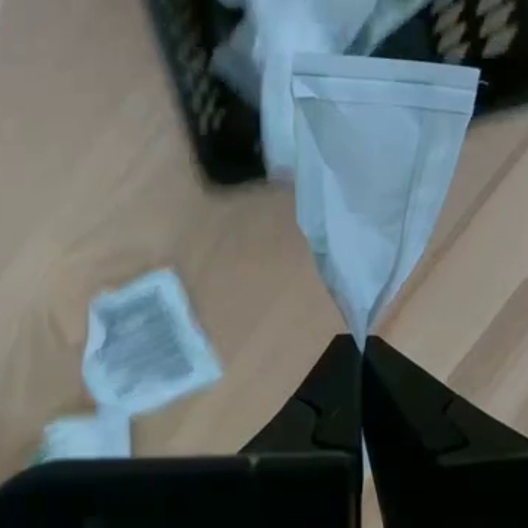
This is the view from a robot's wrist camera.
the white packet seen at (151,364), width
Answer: My estimate is 0.050 metres.
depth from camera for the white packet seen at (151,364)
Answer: 0.198 metres from the camera.
